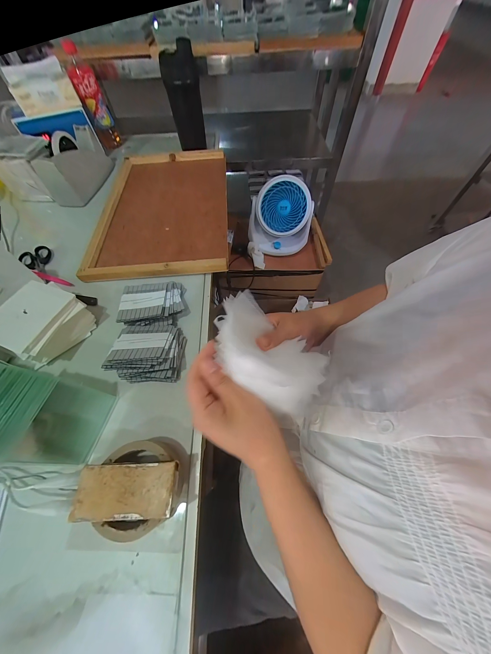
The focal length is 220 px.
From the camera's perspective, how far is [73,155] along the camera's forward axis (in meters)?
0.56

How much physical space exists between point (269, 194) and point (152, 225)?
43.0 cm

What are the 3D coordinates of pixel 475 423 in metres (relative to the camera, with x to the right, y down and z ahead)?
(0.138, 0.058, 0.132)

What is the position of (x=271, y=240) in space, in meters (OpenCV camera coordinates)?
(0.108, -0.355, 0.906)

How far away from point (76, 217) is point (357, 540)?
0.91m

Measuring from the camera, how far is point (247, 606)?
1.135 ft

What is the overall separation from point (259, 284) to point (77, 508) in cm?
89.1

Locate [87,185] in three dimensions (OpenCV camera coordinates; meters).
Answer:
(-0.416, -0.373, 0.583)

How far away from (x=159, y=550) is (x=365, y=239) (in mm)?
2049

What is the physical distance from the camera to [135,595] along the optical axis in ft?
0.77

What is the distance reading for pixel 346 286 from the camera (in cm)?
181.1

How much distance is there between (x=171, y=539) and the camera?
0.26 m

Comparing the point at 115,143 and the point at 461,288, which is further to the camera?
the point at 115,143

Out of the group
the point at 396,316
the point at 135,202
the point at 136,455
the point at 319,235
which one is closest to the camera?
the point at 396,316

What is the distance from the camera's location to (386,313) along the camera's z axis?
244 mm

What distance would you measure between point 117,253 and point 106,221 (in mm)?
111

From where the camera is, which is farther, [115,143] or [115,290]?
[115,143]

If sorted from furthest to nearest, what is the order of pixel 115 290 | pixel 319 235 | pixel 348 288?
1. pixel 348 288
2. pixel 319 235
3. pixel 115 290

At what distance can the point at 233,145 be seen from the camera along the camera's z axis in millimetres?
1541

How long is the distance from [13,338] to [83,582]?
1.037 ft

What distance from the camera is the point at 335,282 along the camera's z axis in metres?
1.79

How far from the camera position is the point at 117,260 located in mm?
477
